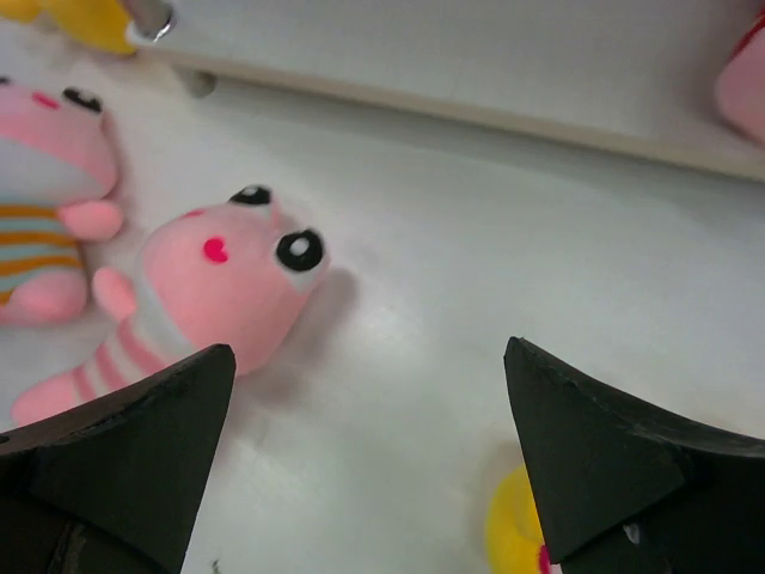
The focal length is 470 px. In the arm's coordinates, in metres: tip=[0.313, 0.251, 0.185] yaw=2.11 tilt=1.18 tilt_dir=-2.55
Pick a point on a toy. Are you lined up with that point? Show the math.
Toy: at (56, 154)
Where the gripper would land if lowered straight down: (408, 395)
Offset right in the image ≈ -0.221 m
Offset up in the image ≈ 0.152 m
Image right, in the arm's axes = (cos(yaw), sin(yaw)) = (cos(2.11), sin(2.11)) = (-0.513, 0.858)
Image up, in the arm's axes = (-sin(yaw), cos(yaw)) = (-0.858, -0.513)
Move = offset right * image right + offset up * image up = -0.221 * (-0.513, 0.858) + 0.152 * (-0.858, -0.513) = (-0.017, -0.268) m
Goal = tip + move = (0.313, 0.251) + (-0.017, -0.268) = (0.296, -0.017) m
Distance to move = sqrt((-0.017)^2 + (-0.268)^2) = 0.269 m
Lined up (within 0.02 m)? 0.269 >= 0.02, so no
